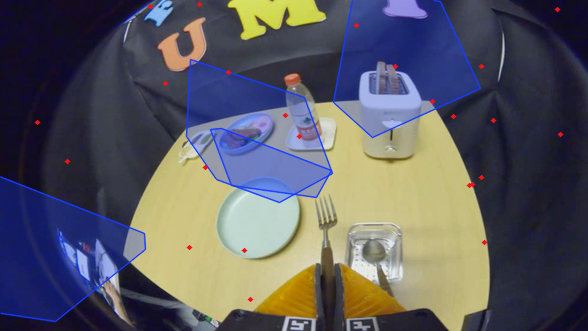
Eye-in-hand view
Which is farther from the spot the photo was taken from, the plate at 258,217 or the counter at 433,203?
The plate
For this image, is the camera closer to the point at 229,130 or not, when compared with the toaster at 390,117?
No
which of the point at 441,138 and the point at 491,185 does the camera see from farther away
The point at 491,185
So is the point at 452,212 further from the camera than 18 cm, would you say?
Yes
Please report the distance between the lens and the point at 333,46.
~58.5 cm
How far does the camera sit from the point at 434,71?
~51.4 cm
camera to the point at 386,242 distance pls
~26.8 cm
